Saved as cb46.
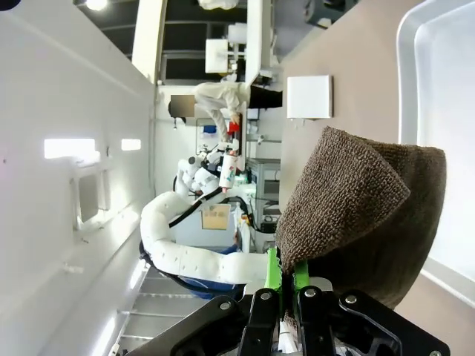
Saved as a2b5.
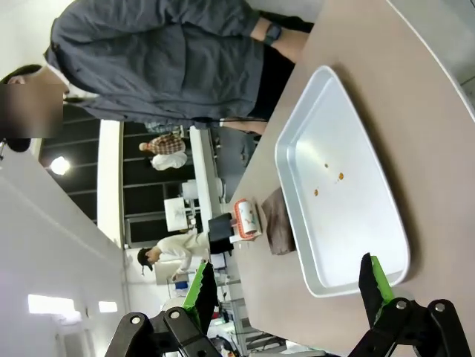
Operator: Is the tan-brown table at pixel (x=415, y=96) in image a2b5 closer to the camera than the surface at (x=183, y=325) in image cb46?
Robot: no
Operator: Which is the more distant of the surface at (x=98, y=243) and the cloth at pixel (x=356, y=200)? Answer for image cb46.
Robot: the surface at (x=98, y=243)
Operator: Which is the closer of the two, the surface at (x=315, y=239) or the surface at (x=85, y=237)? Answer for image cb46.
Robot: the surface at (x=315, y=239)
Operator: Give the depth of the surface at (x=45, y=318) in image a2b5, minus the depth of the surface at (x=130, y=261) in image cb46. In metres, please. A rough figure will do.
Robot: -2.3 m
